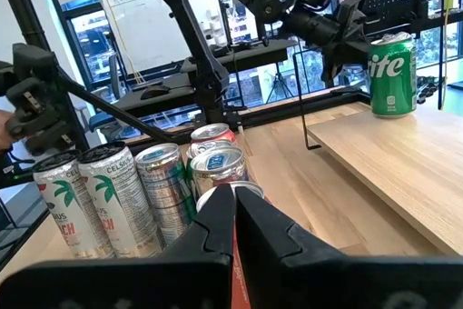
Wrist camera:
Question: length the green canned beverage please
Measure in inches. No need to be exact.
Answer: 5 inches

